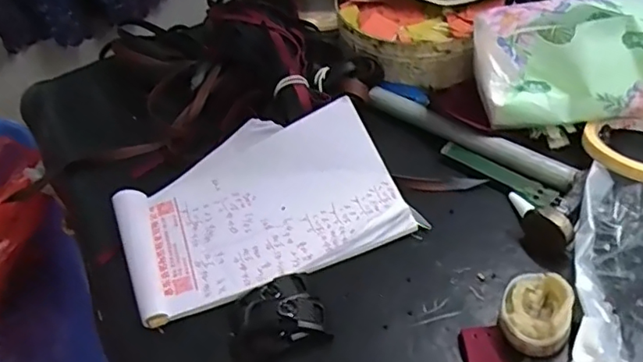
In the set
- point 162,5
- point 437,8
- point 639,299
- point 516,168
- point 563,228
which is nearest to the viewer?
point 639,299

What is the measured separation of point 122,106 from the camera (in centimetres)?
62.4

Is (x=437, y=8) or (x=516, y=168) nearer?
(x=516, y=168)

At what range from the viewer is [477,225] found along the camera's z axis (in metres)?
0.433

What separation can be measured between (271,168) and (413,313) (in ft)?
0.562

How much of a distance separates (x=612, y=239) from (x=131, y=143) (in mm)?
432

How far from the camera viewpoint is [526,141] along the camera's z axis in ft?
1.607

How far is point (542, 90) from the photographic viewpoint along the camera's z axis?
17.96 inches

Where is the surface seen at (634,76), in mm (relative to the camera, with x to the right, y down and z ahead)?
(248, -83, 443)

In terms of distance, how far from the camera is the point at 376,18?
0.571 m

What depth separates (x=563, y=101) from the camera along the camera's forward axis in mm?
454

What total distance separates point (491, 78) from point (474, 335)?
0.213m

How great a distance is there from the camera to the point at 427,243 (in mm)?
430

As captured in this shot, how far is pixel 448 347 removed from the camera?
369 mm

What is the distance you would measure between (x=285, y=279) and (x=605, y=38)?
0.308m

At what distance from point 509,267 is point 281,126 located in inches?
8.52

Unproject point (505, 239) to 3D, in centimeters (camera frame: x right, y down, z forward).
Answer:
(13.8, 4.4, 41.9)

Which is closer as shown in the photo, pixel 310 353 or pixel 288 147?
pixel 310 353

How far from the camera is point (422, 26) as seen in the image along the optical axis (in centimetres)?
55.2

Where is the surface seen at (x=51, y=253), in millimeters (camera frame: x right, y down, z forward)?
(-347, 93, 717)

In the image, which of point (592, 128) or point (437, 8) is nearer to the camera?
point (592, 128)

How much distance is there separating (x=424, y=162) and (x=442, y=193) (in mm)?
70

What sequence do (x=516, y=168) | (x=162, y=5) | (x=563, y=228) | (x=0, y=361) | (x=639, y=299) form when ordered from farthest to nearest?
(x=162, y=5), (x=0, y=361), (x=516, y=168), (x=563, y=228), (x=639, y=299)
